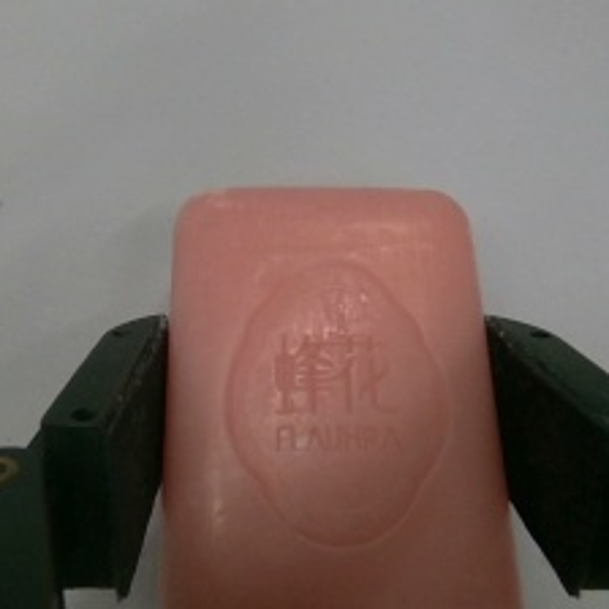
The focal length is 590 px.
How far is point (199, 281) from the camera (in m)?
0.088
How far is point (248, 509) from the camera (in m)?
0.078
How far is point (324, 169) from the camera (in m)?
0.134
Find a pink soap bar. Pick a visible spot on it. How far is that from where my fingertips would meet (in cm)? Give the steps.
Where the fingertips would meet: at (311, 365), depth ≈ 11.4 cm
Pink soap bar: at (338, 542), depth ≈ 7.7 cm
Forward = object depth - fingertip depth = 7.7 - 11.4 = -3.7 cm
Right of the fingertips ≈ 0.0 cm
Down from the fingertips ≈ 2.1 cm
Total distance = √(forward² + right² + down²) = √((-3.7)² + 0.0² + 2.1²) = 4.3 cm
